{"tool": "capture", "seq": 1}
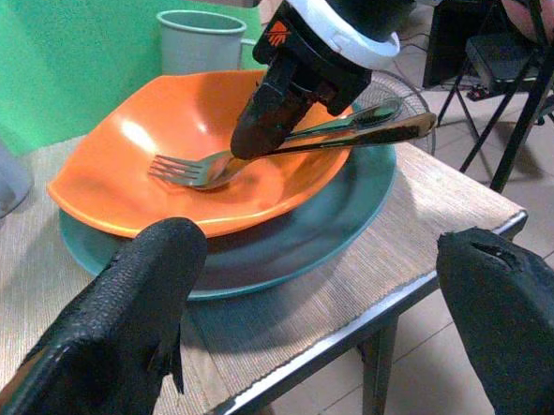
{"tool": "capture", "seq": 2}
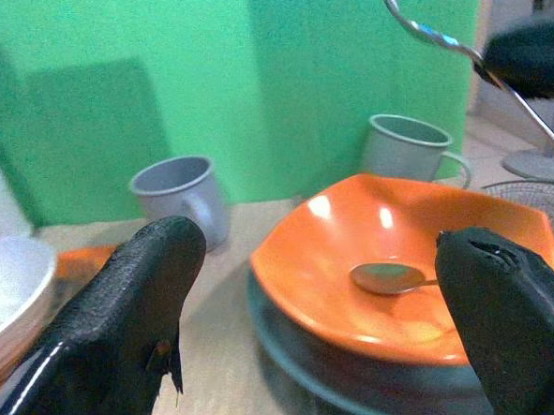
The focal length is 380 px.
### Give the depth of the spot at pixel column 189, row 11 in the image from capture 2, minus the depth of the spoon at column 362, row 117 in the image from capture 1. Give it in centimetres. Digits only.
15.1

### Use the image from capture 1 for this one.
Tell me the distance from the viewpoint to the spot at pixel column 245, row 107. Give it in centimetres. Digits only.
20.3

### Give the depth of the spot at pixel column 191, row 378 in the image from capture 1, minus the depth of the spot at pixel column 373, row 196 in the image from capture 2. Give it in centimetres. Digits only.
-14.1

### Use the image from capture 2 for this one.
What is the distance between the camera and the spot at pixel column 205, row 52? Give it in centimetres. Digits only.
38.2

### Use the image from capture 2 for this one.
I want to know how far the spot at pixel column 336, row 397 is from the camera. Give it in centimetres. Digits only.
21.4

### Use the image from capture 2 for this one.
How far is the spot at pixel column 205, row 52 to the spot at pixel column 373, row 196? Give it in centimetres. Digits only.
21.9

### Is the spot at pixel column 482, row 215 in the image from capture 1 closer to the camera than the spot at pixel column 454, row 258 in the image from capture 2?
no

